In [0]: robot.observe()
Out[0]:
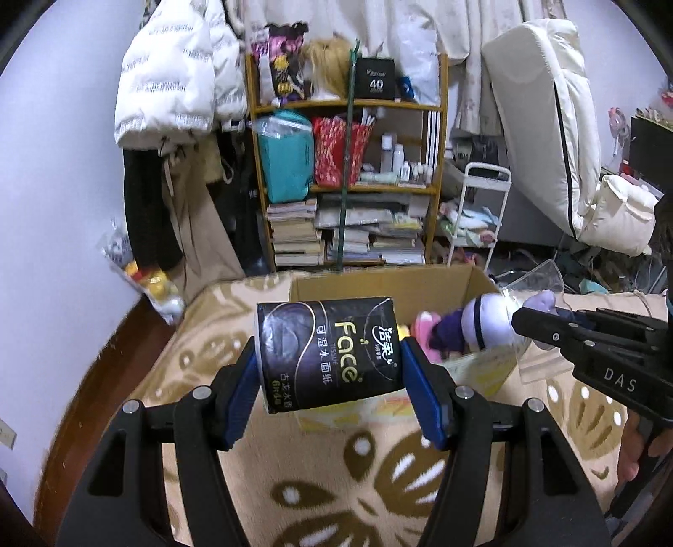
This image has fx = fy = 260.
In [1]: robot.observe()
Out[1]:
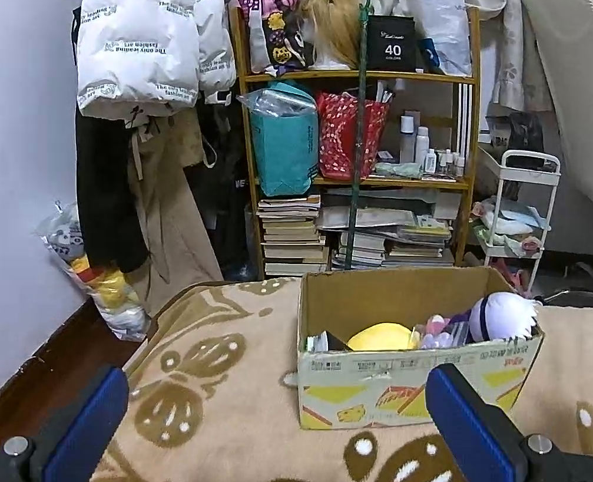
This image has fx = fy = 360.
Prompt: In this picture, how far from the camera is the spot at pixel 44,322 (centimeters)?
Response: 95.6 cm

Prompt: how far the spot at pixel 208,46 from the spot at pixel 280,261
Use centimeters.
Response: 71.1 cm

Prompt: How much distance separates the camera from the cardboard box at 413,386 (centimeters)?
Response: 30.4 cm

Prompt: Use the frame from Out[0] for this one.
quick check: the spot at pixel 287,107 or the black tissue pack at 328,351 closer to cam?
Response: the black tissue pack at 328,351

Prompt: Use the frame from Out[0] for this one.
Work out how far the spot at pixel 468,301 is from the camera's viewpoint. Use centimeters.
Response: 32.8 cm

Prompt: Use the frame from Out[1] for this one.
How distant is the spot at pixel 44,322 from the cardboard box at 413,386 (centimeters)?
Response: 114.2 cm

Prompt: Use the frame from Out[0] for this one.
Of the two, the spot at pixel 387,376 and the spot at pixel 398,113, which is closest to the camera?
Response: the spot at pixel 387,376

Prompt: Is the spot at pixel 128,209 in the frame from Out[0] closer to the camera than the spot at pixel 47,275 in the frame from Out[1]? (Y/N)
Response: Y

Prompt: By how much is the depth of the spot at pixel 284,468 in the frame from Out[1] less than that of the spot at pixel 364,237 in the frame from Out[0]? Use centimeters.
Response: 75.1 cm

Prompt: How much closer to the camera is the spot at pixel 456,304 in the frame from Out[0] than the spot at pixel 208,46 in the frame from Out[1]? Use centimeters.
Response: 46.1 cm

